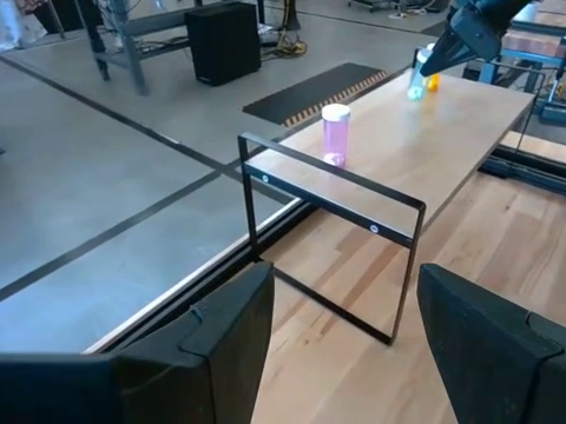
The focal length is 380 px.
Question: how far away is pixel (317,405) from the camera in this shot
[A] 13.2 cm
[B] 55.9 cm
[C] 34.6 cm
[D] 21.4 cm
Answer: C

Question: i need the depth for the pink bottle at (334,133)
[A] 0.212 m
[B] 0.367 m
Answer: B

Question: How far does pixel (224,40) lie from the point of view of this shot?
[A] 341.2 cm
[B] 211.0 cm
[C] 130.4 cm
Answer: A

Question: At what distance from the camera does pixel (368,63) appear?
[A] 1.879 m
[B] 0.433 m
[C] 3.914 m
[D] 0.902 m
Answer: C

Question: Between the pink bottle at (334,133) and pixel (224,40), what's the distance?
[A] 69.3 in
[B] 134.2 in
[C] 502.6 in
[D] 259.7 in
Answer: B

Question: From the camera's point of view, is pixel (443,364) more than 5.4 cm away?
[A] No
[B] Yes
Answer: B

